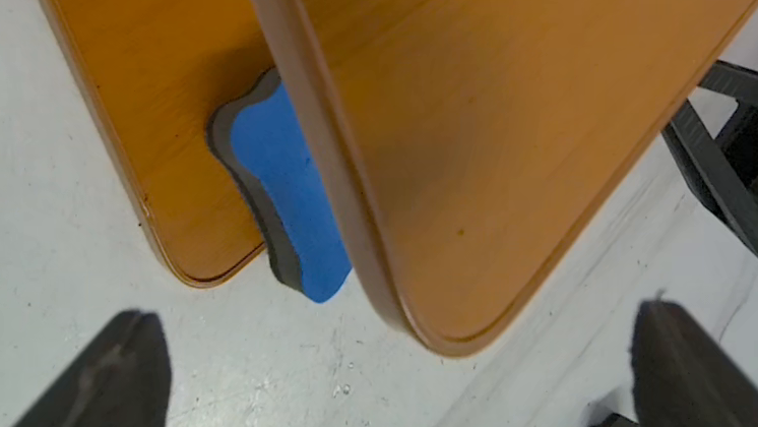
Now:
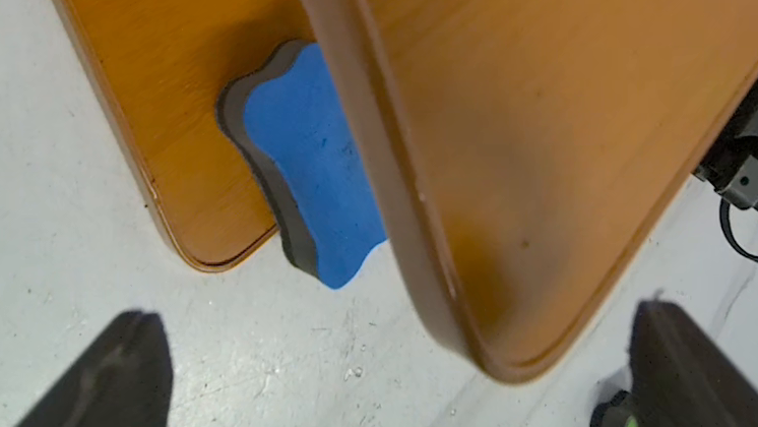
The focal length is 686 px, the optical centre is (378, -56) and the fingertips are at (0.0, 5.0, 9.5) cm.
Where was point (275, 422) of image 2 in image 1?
out of view
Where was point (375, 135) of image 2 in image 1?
[320, 133]
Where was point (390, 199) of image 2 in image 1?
[337, 190]
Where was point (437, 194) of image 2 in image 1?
[376, 184]
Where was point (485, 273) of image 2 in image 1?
[423, 256]
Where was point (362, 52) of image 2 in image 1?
[306, 61]
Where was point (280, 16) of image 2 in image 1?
[267, 44]
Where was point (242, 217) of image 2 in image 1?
[230, 235]
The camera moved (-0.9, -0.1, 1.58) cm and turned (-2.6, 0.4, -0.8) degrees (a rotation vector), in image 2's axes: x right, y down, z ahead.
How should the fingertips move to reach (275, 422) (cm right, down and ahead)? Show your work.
Match in image 1: out of view, so can't triangulate
Depth by eye ≈ 23.7 cm
Right of the camera ≈ -3.6 cm
Down from the camera ≈ 15.5 cm
From the fingertips = (right, down, depth) − fingertips = (-3.6, 15.5, 23.7) − (0.0, 5.0, 9.5) = (-3.6, 10.5, 14.2) cm
If I closed now, would that point be between the fingertips? no
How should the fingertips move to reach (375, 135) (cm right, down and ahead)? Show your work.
Match in image 1: (320, 133)
Lens distortion: small
Without the rotation = (320, 133) rotated by (2.6, -0.4, 0.8) degrees = (313, 99)
Disparity in x = 313 − 375 = -62 px
Pixels from centre = 313 − 378 = -65 px
Depth = (focal length × move right − pixels from centre × move ahead) / disparity = (686 × (-0.9) − (-65) × 1.58) / (-62) = (-617.4 − (-102.7)) / (-62) = -514.7 / (-62) = 8.3 cm
Right of the camera = (x − centre x) × depth / focal length = (375 − 378) × 8.3 / 686 = 0.0 cm
Down from the camera = (y − centre y) × depth / focal length = (135 − (-56)) × 8.3 / 686 = 2.3 cm
From the fingertips = (right, down, depth) − fingertips = (0.0, 2.3, 8.3) − (0.0, 5.0, 9.5) = (0.0, -2.7, -1.2) cm
If I closed now, would that point be between the fingertips? no
